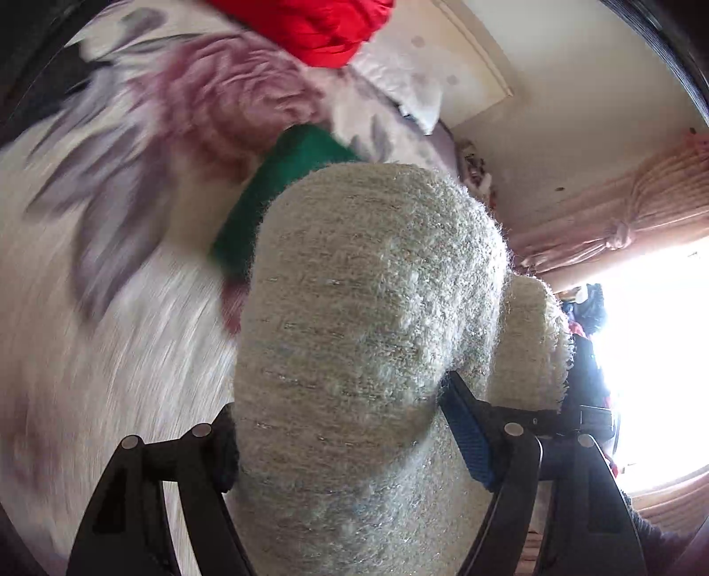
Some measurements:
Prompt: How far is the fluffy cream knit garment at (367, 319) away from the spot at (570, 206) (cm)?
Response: roughly 154.4cm

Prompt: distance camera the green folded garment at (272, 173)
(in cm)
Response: roughly 28.1cm

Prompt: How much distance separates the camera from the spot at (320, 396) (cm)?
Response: roughly 7.5cm

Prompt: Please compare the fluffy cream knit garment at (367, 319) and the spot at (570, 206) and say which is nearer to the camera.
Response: the fluffy cream knit garment at (367, 319)

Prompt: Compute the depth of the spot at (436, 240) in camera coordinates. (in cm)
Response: roughly 9.5cm

